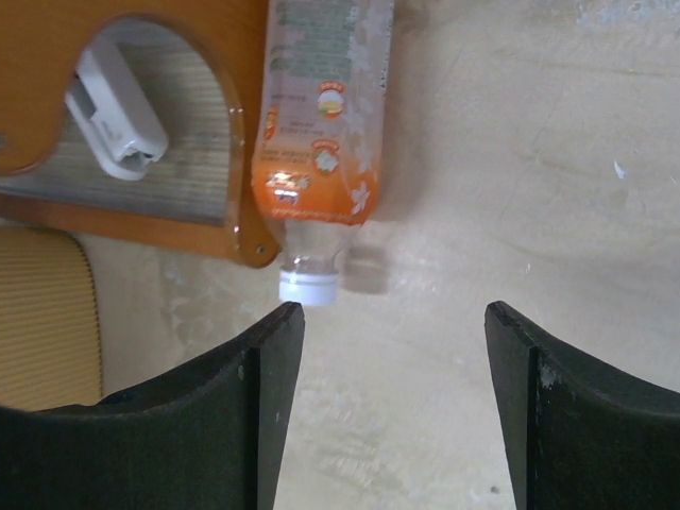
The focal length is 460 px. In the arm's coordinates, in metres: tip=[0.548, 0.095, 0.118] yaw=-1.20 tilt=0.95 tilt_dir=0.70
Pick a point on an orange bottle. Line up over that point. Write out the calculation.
Orange bottle: at (321, 138)
Spot straight below the gripper: (477, 287)
Error right in the picture ≈ -0.055 m
Error up in the picture ≈ 0.071 m
Picture right, in the arm's axes = (cos(yaw), sin(yaw)) = (cos(-1.20), sin(-1.20)) = (0.362, -0.932)
Picture up, in the arm's axes = (-sin(yaw), cos(yaw)) = (0.932, 0.362)
Move = error right × picture right + error up × picture up = -0.055 × (0.362, -0.932) + 0.071 × (0.932, 0.362) = (0.046, 0.077) m
Goal = tip + move = (0.548, 0.095) + (0.046, 0.077) = (0.594, 0.172) m
Distance to move = √(0.046² + 0.077²) = 0.090 m
Already lined up (within 0.02 m)? 0.090 ≥ 0.02, so no
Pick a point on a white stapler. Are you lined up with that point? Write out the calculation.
White stapler: at (115, 119)
Spot straight below the gripper: (477, 287)
Error right in the picture ≈ -0.211 m
Error up in the picture ≈ 0.101 m
Picture right, in the arm's axes = (cos(yaw), sin(yaw)) = (cos(-1.20), sin(-1.20)) = (0.362, -0.932)
Picture up, in the arm's axes = (-sin(yaw), cos(yaw)) = (0.932, 0.362)
Move = error right × picture right + error up × picture up = -0.211 × (0.362, -0.932) + 0.101 × (0.932, 0.362) = (0.018, 0.233) m
Goal = tip + move = (0.548, 0.095) + (0.018, 0.233) = (0.566, 0.328) m
Distance to move = √(0.018² + 0.233²) = 0.234 m
Lined up (within 0.02 m)? 0.234 ≥ 0.02, so no
